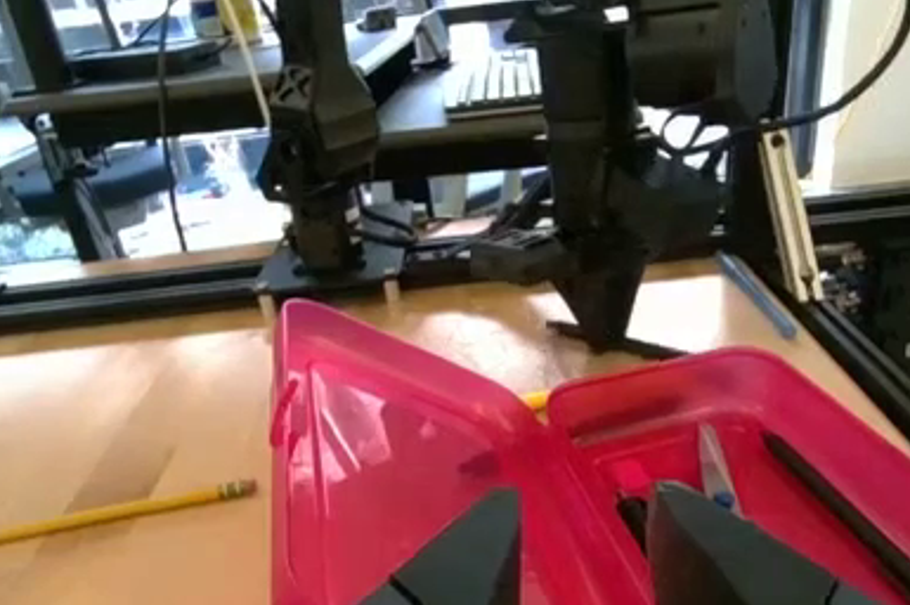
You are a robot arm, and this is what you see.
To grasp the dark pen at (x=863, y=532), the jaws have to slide right.
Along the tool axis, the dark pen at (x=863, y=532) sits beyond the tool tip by 20.4 cm.
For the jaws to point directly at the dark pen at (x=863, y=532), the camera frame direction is down.
